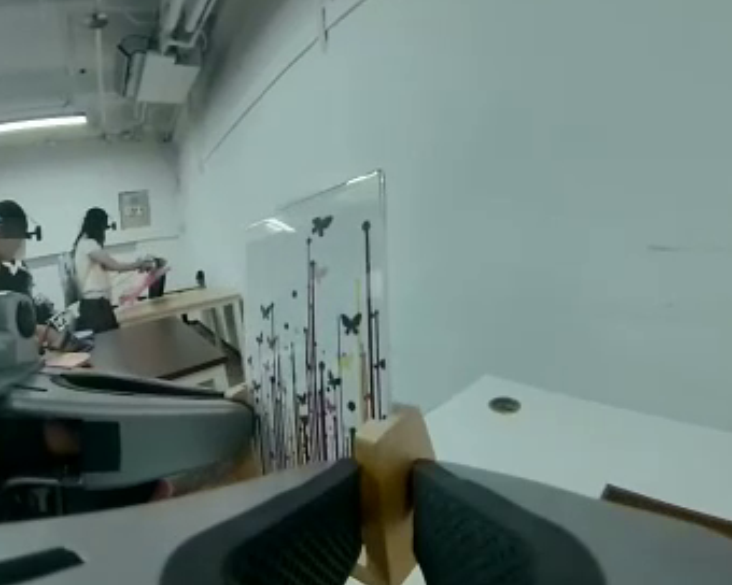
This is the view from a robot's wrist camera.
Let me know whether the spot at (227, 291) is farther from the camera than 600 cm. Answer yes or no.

No.

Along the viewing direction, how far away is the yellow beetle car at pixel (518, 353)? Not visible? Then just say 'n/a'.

n/a

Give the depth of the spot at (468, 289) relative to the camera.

101.5 cm.

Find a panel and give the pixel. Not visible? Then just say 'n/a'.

(319, 317)

